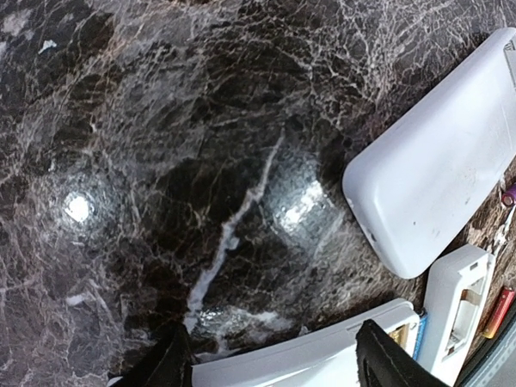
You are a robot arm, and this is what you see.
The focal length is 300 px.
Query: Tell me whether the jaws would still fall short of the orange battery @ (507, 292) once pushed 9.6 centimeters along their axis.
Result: No.
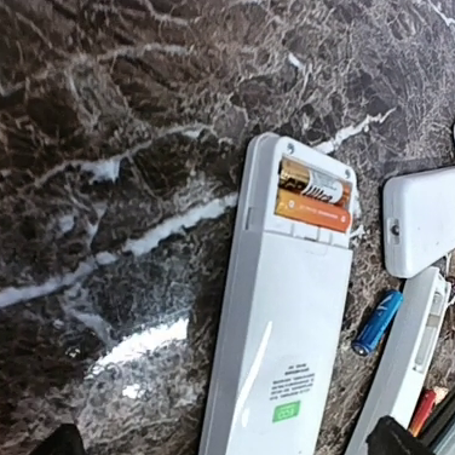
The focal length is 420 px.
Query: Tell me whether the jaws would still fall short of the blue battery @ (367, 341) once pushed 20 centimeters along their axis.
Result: No.
